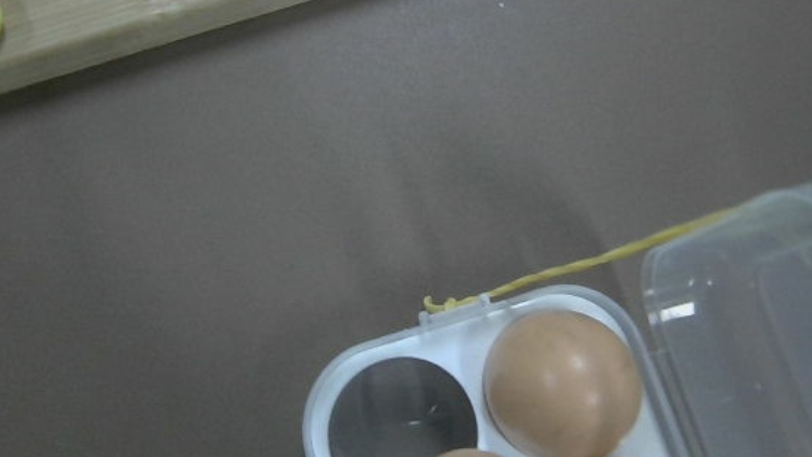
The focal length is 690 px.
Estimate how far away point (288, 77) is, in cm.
25.1
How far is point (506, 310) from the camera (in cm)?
20.5
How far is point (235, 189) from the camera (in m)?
0.24
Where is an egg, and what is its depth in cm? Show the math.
Pixel: (562, 384)
Edges: (485, 365), (638, 407)
Size in the image = sqrt((638 - 485)^2 + (407 - 365)^2) = 159 px
Real size ≈ 4.3 cm
Distance = focal length * real size / size in the image = 690 * 4.3 / 159 = 18.7 cm
